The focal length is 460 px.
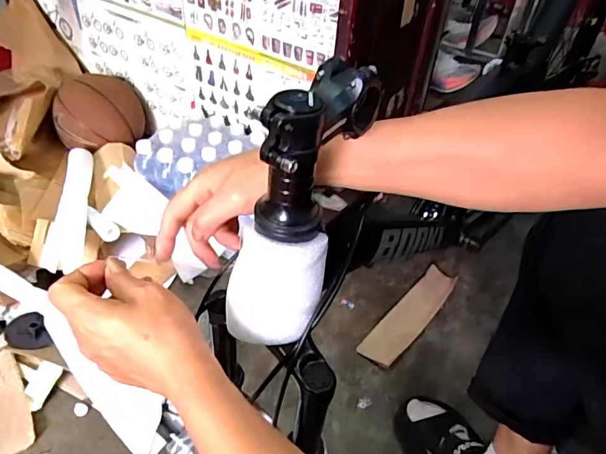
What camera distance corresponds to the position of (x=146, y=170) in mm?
1074

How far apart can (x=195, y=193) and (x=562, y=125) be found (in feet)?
0.947

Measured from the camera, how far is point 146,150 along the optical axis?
1.060m

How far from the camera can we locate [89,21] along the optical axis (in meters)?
1.241

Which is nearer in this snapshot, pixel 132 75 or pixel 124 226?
pixel 124 226

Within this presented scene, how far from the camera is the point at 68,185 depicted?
1.057m

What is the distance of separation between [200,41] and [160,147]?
0.868 ft

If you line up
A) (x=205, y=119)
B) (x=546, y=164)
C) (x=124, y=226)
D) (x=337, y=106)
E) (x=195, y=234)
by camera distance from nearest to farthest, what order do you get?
(x=337, y=106), (x=546, y=164), (x=195, y=234), (x=124, y=226), (x=205, y=119)

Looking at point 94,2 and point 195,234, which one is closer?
point 195,234

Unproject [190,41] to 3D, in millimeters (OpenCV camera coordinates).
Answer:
(-265, -436, 1094)

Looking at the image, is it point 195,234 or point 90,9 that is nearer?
point 195,234

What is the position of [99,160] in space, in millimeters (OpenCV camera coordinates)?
(-524, -170, 1169)

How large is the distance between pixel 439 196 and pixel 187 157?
0.740 metres

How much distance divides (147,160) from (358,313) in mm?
599

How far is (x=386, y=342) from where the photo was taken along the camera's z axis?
3.065 ft

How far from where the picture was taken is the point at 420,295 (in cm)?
102.6

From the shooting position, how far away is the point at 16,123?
3.593 feet

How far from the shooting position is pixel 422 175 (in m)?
0.374

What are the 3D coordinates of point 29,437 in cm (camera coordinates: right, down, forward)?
(-47.2, 36.4, 75.9)

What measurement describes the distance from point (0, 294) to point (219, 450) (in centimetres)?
80.2

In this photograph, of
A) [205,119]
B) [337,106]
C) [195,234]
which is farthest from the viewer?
[205,119]

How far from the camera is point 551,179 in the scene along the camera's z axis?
34.5cm

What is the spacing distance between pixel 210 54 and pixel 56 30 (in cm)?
59.5
